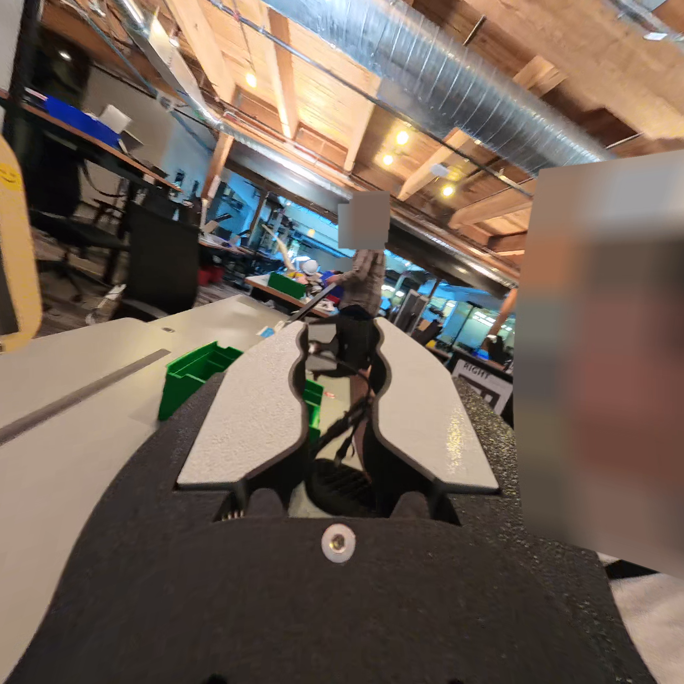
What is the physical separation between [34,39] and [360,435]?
2.094m

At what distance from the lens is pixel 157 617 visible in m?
0.041

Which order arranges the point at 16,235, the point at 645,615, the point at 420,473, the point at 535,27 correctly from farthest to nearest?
1. the point at 535,27
2. the point at 16,235
3. the point at 645,615
4. the point at 420,473

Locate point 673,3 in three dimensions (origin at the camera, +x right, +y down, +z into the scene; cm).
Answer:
(192.1, -196.6, 166.5)

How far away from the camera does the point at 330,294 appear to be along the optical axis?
8.755 feet

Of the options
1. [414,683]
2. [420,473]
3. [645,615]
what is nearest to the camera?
[414,683]

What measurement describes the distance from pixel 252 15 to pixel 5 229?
4.808m

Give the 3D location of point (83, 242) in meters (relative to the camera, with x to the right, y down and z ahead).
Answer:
(-2.015, -0.774, 2.238)

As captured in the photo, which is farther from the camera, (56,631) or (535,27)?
(535,27)

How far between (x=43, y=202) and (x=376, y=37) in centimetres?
263.4

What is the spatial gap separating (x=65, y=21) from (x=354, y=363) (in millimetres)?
8180

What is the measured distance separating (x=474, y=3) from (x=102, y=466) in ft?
9.203

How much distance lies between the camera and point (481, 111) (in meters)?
2.124

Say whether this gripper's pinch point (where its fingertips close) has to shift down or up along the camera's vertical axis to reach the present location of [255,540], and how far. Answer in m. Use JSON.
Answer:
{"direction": "down", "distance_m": 0.043}

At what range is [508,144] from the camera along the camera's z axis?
7.473 ft

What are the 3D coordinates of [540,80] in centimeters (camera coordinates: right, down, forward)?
(151.7, -199.9, 219.2)

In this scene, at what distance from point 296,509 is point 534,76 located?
3.344 meters

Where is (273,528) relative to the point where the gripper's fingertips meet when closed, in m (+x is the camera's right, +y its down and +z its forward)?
(-0.011, 0.042, -0.093)

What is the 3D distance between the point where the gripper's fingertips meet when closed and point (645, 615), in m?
0.397

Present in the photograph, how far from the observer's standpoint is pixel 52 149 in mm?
2059

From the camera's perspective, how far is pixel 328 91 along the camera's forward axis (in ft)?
13.504

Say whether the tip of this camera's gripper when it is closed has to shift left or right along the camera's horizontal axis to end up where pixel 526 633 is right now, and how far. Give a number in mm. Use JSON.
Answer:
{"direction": "right", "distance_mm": 27}

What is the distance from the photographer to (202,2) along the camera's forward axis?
139.57 inches

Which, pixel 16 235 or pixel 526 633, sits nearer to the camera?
pixel 526 633

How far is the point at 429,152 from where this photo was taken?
442.7 centimetres

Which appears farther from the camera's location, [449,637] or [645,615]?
[645,615]

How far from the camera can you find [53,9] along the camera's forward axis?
460.7 centimetres
